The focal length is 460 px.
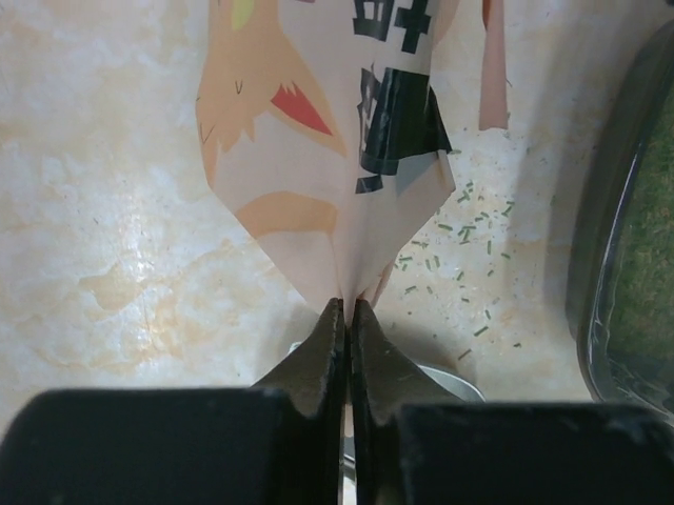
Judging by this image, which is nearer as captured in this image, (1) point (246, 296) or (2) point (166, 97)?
(2) point (166, 97)

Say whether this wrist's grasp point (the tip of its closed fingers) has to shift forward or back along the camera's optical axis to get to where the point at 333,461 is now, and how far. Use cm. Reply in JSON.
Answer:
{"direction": "back", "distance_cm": 9.8}

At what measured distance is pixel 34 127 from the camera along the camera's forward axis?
0.27 meters

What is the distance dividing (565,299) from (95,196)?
312mm

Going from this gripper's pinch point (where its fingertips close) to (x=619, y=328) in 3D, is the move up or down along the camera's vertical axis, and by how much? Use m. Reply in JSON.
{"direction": "down", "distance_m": 0.021}

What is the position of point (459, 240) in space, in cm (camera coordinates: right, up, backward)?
(8.0, 0.8, -29.4)

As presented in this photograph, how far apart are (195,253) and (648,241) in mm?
254

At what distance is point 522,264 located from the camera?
29.9cm

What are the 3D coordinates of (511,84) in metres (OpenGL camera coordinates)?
(0.106, 0.102, -0.273)

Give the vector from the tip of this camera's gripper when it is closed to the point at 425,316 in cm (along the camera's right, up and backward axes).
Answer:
(5.6, -2.4, -15.6)

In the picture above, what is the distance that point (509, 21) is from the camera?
0.27m

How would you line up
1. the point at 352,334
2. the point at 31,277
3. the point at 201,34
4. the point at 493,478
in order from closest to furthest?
1. the point at 493,478
2. the point at 352,334
3. the point at 201,34
4. the point at 31,277

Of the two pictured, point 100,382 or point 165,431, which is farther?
point 100,382

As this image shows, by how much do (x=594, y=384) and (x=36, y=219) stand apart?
347mm

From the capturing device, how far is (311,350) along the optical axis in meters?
0.10

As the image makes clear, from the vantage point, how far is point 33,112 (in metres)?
0.27

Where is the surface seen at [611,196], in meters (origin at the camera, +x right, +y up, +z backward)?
(0.142, 0.029, -0.230)

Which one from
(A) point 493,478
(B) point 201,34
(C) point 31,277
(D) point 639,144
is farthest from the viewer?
(C) point 31,277

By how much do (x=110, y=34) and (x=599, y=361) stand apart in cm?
33.2

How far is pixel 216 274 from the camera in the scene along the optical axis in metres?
0.29

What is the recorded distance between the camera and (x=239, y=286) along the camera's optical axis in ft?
0.97

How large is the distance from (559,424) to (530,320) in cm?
30.1

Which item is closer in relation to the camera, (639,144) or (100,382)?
(639,144)

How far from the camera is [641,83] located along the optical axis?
9.10 inches

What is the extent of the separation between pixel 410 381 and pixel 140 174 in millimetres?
248

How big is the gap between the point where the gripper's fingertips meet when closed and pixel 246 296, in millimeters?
162

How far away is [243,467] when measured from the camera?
0.101 feet
